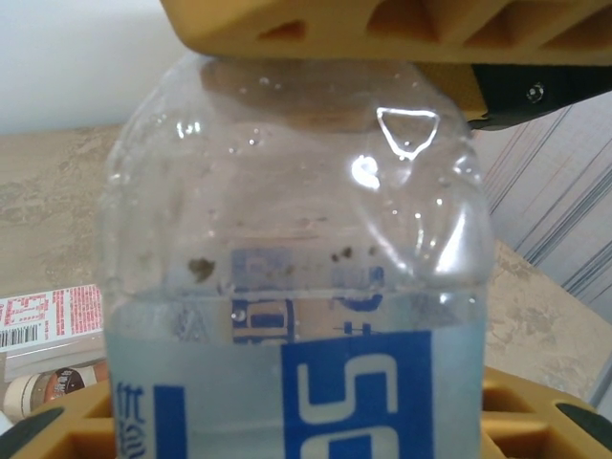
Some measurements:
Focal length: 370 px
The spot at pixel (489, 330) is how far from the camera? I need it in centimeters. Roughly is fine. The spot at pixel (489, 330) sits about 47cm away.
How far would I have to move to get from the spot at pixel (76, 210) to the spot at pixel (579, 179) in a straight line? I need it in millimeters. Approximately 726mm.
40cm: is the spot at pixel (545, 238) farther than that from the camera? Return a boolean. true
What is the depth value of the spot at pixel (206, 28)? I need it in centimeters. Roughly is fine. Roughly 4cm from the viewpoint.
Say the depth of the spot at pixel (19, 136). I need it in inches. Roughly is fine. About 21in.
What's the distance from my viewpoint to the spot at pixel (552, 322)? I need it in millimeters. Somewhere near 514mm.
